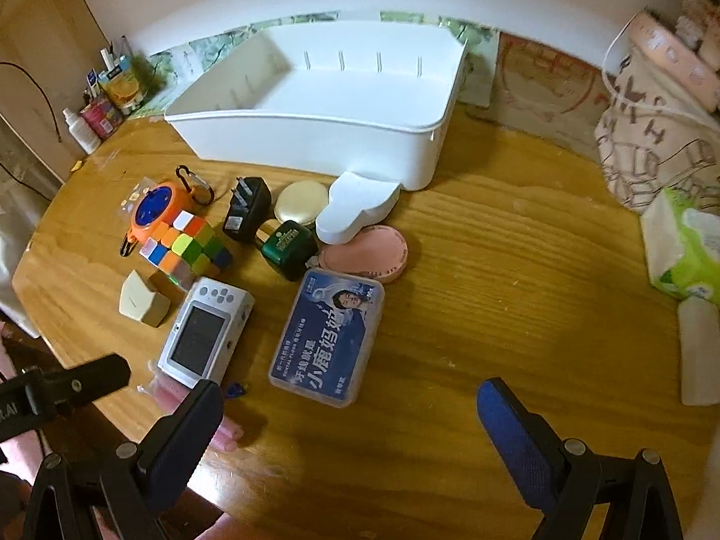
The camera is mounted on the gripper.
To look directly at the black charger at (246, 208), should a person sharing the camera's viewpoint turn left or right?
left

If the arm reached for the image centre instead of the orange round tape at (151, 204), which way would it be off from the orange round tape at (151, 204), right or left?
right

